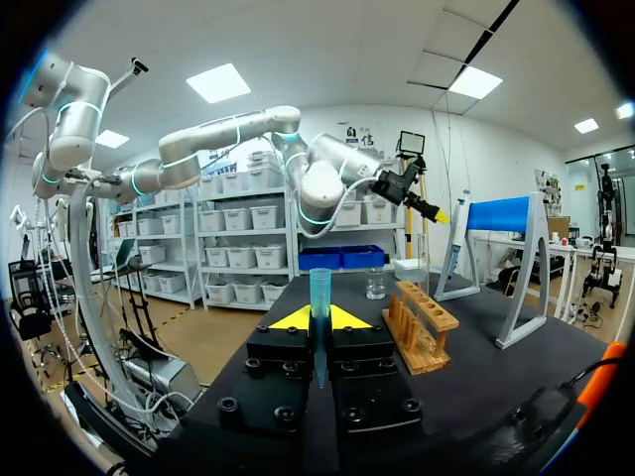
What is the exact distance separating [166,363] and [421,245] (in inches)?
46.99

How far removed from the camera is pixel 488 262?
2276 millimetres

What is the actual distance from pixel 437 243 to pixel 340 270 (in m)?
1.444

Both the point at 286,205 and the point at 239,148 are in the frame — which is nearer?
the point at 286,205

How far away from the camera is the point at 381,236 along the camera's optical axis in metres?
2.558

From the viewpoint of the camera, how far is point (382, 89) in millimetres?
2127

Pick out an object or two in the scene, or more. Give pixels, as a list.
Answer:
- rack (421,326)
- beaker (375,287)
- stand (503,220)

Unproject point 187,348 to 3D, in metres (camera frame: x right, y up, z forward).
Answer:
(-1.158, -1.008, 1.312)

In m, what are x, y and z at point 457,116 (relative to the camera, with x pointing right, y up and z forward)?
(2.148, 1.815, 2.422)

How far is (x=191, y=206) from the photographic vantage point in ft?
8.126

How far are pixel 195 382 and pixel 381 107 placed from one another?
3.445 meters

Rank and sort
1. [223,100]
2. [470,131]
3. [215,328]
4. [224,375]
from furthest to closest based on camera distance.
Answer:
[470,131] > [223,100] > [215,328] > [224,375]

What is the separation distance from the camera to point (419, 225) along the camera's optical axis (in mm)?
2461

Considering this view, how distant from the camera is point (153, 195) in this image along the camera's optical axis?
7.819 feet

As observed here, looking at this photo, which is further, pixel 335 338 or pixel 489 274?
pixel 489 274

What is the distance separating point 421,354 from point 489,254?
3.050 meters

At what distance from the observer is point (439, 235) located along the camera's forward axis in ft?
8.151

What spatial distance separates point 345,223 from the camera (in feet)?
6.581
